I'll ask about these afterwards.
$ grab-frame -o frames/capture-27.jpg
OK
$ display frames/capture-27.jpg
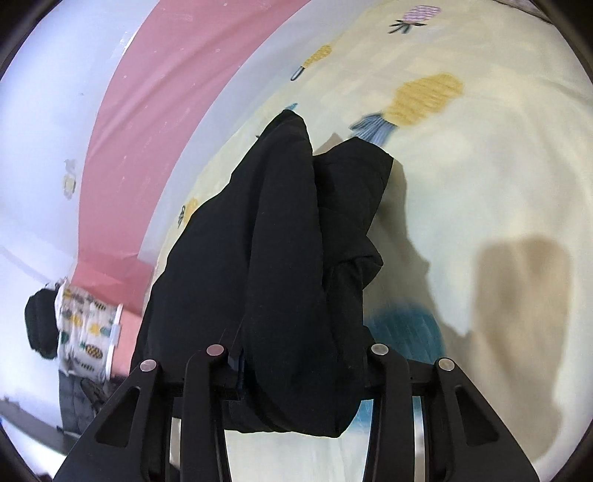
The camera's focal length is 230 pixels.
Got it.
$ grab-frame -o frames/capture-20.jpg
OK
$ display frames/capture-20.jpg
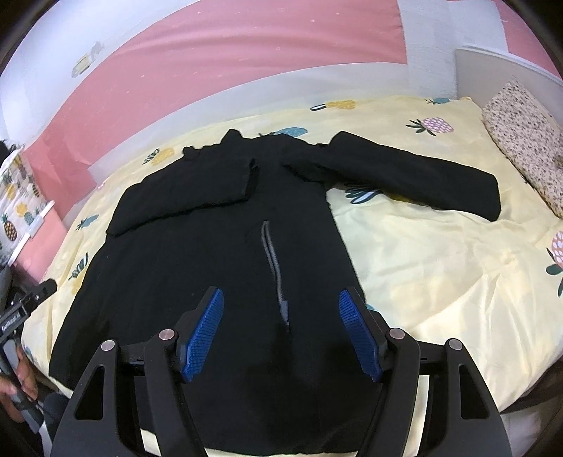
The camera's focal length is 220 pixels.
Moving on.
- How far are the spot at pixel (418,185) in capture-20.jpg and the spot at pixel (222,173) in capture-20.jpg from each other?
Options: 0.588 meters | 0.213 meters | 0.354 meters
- 0.354 meters
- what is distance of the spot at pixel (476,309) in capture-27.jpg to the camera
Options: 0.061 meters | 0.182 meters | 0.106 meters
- 0.106 meters
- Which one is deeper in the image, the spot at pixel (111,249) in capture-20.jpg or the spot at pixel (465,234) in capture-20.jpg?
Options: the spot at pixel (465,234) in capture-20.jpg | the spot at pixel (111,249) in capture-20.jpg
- the spot at pixel (111,249) in capture-20.jpg
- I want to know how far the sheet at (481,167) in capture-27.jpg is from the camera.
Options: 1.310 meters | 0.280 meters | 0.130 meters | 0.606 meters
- 0.130 meters
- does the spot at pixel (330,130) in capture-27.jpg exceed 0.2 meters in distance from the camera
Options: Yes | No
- Yes
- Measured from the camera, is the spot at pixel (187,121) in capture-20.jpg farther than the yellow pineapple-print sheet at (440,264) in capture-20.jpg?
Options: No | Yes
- Yes
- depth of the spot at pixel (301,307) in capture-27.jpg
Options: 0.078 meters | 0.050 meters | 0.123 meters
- 0.078 meters
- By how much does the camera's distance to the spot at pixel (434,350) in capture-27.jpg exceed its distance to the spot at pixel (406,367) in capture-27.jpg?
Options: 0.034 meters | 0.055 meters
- 0.055 meters
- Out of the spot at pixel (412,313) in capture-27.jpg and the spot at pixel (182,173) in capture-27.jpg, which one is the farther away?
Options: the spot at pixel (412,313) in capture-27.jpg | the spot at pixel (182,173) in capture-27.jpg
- the spot at pixel (182,173) in capture-27.jpg
